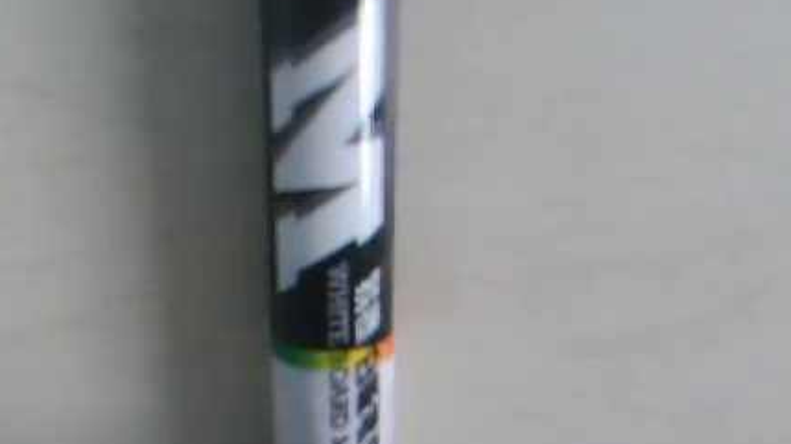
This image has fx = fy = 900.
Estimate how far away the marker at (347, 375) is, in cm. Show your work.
Real size ≈ 1.3 cm
Edges: (273, 375), (393, 375)
Apparent size = 393 - 273 = 120 px
Distance = focal length * real size / apparent size = 900 * 1.3 / 120 = 9.8 cm
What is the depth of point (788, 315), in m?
0.120
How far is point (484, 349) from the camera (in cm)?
11.9
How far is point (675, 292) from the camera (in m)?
0.118
